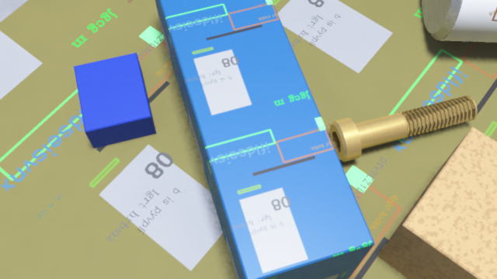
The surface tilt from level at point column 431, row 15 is 90°.
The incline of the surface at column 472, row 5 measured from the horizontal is 62°.
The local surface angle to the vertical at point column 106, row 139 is 0°.
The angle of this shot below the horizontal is 63°.
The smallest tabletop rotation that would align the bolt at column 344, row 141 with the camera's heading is 73°.
